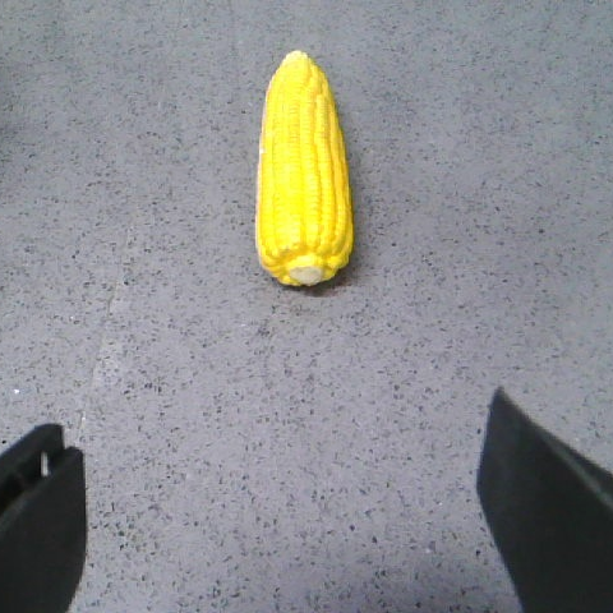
What is the projected distance from the fingertips to the corn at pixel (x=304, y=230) along the approach direction? Measure in centimeters. Around 20.4 centimeters forward.
Relative to my gripper, is the corn on the left or the right? That's right.
